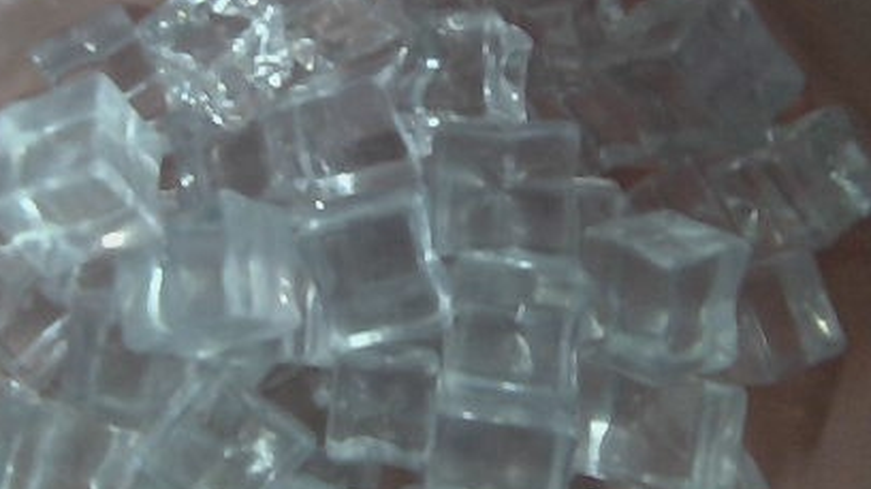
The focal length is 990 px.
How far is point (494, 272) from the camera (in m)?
0.17
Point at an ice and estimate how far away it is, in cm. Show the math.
Pixel: (667, 270)
Endpoints: (656, 212), (690, 373)
Size in pixels = √((690 - 656)² + (373 - 212)²) = 165 px
True size ≈ 2.8 cm
Depth = focal length · true size / size in pixels = 990 · 2.8 / 165 = 16.8 cm
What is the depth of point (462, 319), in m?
0.17
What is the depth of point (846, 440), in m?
0.17
